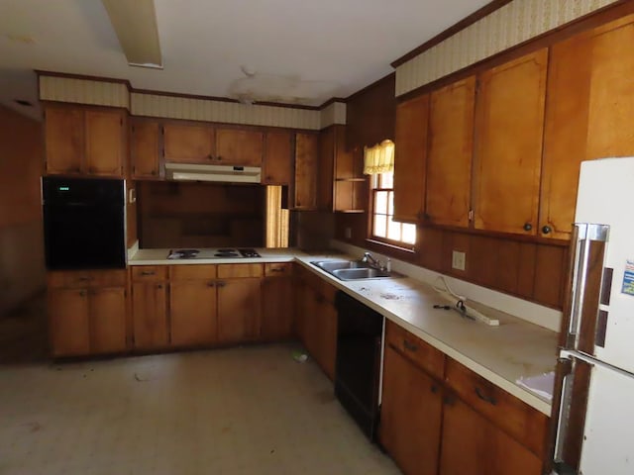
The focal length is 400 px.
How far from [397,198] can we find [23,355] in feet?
11.5

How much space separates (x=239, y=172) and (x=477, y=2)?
2630 millimetres

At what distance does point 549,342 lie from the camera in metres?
1.73

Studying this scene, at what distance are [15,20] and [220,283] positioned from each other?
92.8 inches

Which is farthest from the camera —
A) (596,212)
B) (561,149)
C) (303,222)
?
(303,222)

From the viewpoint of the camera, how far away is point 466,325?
194 centimetres

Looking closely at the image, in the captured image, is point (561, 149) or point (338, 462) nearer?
point (561, 149)

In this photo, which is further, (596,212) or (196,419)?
(196,419)

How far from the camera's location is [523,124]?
172 cm

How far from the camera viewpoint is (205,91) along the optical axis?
3697 millimetres

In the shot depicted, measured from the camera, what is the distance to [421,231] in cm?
287

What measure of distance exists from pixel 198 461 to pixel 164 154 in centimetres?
269

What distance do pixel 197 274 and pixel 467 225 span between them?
2.51 meters

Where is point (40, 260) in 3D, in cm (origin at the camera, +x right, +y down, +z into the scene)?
(-386, 32, 564)

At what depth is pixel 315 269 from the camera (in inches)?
131

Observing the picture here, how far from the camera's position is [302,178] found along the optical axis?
167 inches

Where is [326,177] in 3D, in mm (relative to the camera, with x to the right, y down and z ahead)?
(94, -601, 4055)

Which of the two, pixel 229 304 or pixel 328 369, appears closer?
pixel 328 369

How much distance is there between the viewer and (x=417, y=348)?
1.94m

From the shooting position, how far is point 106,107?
3.39 m

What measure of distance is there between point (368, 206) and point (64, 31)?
8.29 feet

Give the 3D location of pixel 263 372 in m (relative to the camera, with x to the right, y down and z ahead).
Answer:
(-0.45, 1.13, 3.37)

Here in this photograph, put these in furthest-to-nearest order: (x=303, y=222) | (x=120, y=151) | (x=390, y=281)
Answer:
(x=303, y=222)
(x=120, y=151)
(x=390, y=281)
